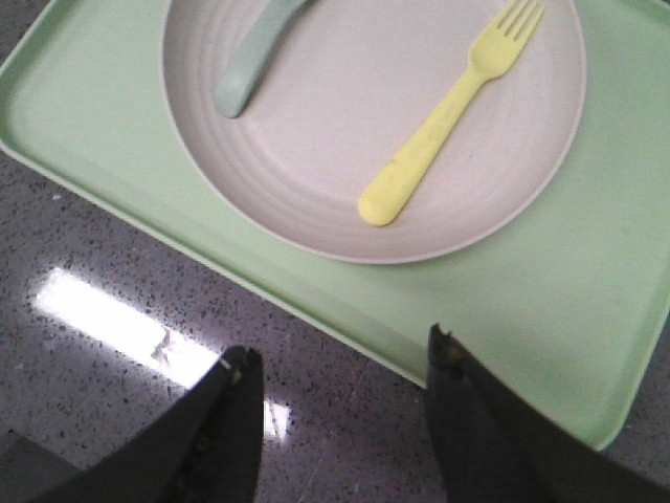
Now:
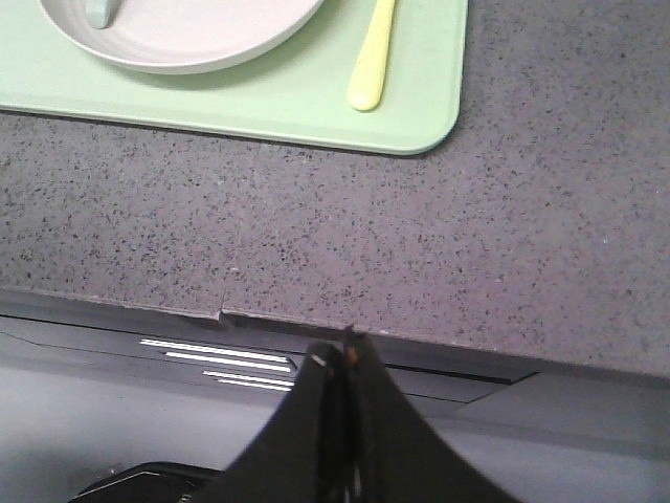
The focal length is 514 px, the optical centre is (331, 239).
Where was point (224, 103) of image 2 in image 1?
[346, 284]
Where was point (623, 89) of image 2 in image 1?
out of view
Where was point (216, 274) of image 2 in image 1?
out of view
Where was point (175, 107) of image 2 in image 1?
[287, 268]
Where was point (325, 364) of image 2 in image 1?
on the gripper
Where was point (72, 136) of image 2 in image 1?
[155, 260]
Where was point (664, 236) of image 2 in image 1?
out of view
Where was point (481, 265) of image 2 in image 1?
out of view
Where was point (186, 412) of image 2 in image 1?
hidden
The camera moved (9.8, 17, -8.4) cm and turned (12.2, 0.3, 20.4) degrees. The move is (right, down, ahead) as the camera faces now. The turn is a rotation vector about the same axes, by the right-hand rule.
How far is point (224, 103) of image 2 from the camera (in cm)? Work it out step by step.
Match in image 1: (346, 284)
Lens distortion: small
With the camera's turn undone = (346, 284) rotated by (-12.2, -0.3, -20.4) degrees = (379, 388)
Parallax in y = 388 - 103 = 285 px
Pixels from centre = 388 - 239 = 149 px
Depth = (focal length * move down - pixels from centre * move ahead) / parallax = (514 * 17 - 149 * (-8.4)) / 285 = (8738 - (-1251.6)) / 285 = 9989.6 / 285 = 35.1 cm
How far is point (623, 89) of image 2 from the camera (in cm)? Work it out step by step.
Match in image 1: out of view, so can't triangulate
Depth by eye: about 34.4 cm
